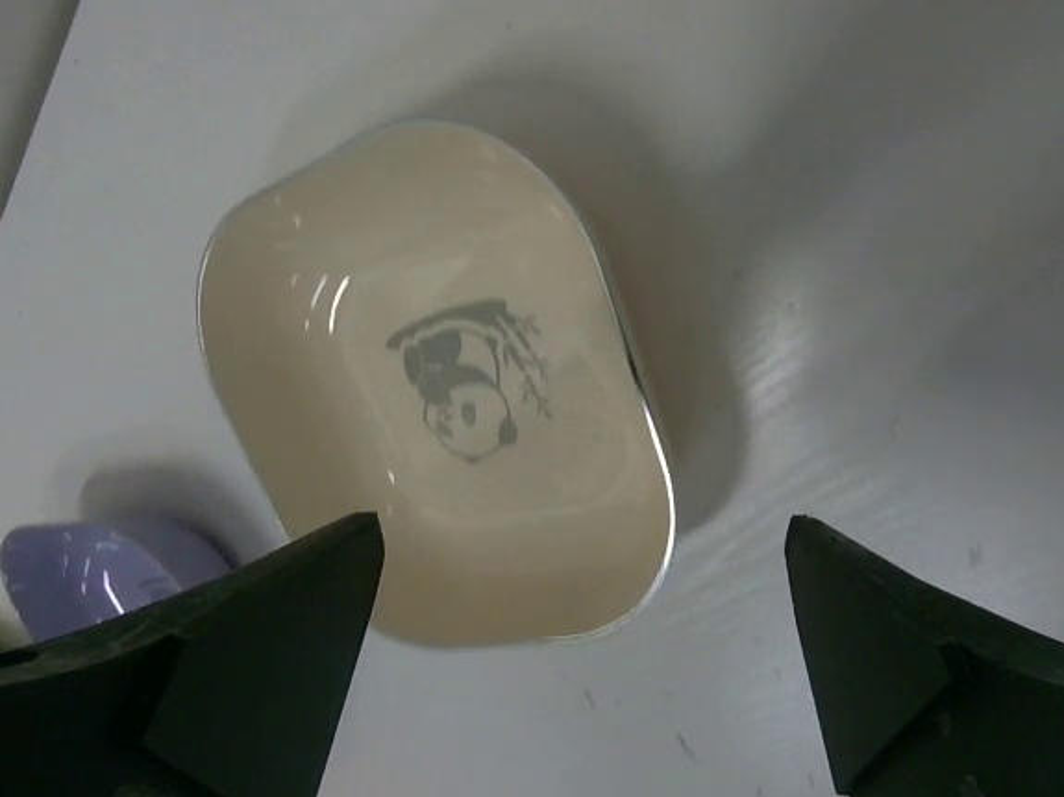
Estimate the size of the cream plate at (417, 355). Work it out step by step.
Real size ≈ 15.5 cm
Opposite edges: (347, 145), (512, 639)
Size in the image = sqrt((512 - 347)^2 + (639 - 145)^2) = 521 px
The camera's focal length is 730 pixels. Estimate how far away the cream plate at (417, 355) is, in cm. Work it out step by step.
Distance = focal length * real size / size in the image = 730 * 15.5 / 521 = 21.7 cm
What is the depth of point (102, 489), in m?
0.345
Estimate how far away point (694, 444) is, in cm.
20.9
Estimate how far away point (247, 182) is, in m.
0.243
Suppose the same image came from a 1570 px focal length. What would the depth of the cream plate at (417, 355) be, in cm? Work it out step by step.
Distance = focal length * real size / size in the image = 1570 * 15.5 / 521 = 46.7 cm
